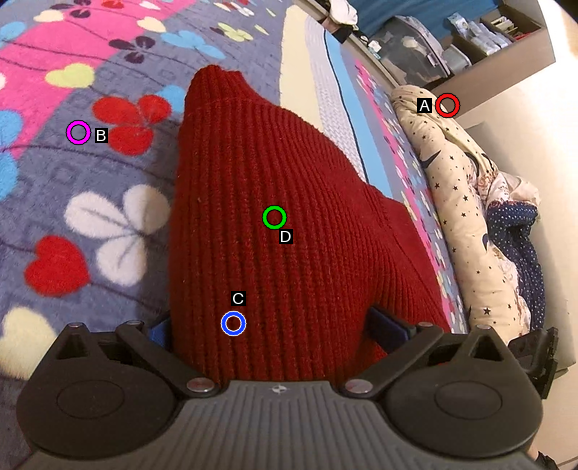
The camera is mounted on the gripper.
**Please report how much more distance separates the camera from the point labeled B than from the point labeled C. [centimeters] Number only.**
4.4

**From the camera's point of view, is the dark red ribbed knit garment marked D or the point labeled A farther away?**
point labeled A

